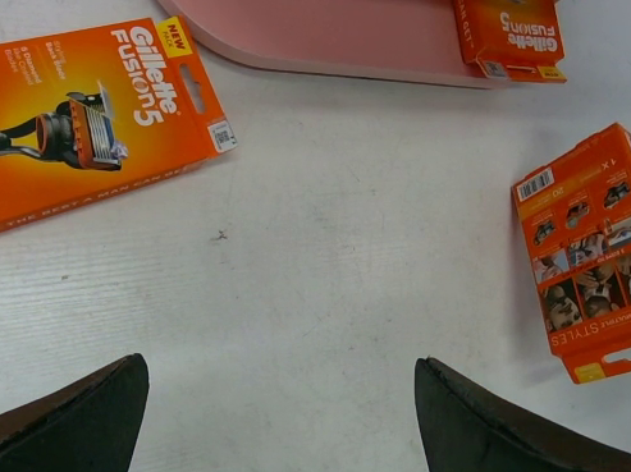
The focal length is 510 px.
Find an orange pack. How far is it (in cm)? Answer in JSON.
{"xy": [22, 132], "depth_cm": 29.8}
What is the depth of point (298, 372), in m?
0.379
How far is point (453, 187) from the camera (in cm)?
45.6
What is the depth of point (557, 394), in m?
0.485
